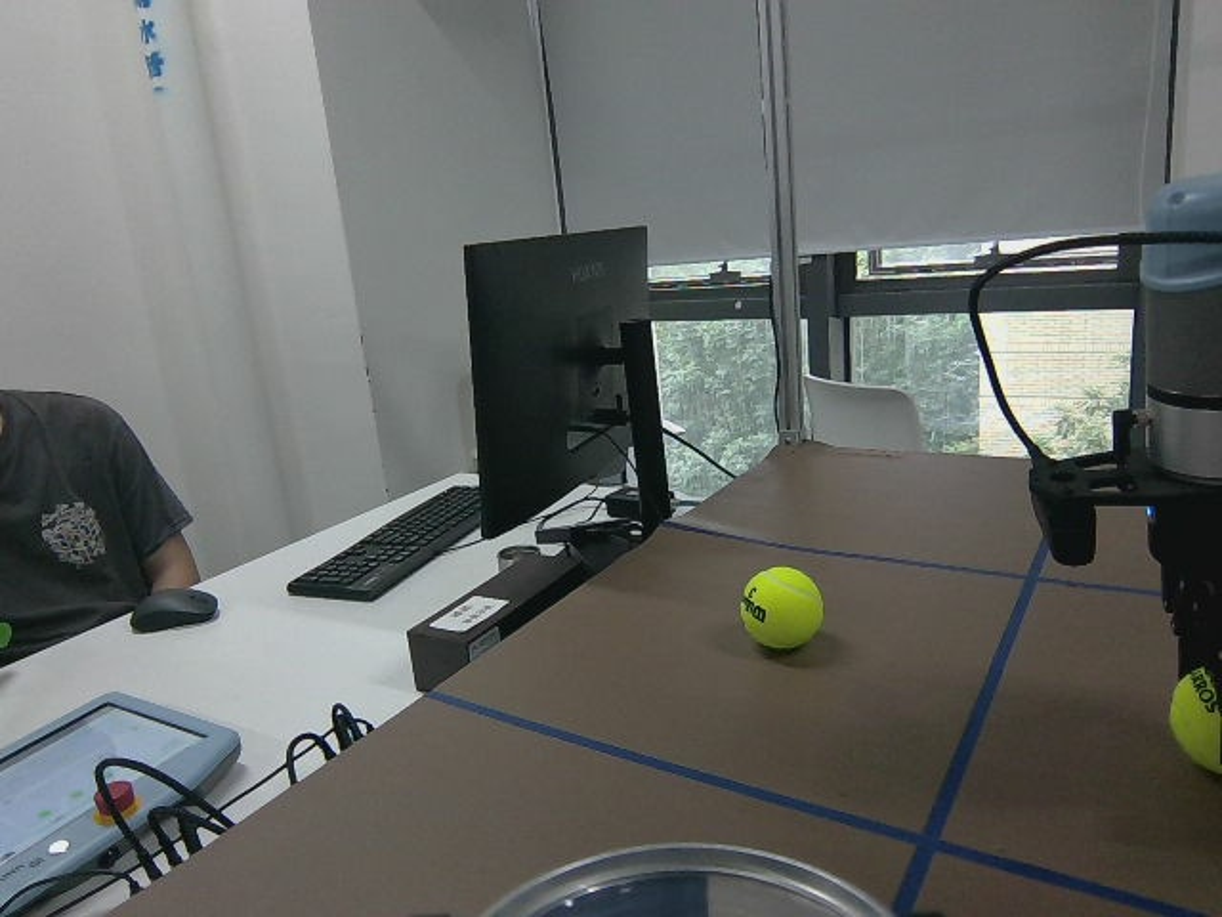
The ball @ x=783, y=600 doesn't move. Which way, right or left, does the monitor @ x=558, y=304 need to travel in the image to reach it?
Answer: right
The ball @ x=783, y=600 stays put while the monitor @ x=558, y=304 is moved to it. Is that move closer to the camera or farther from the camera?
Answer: closer
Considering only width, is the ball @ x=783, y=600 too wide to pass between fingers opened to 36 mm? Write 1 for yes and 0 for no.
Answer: 1
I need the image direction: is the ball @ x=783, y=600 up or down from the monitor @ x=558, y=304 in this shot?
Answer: down
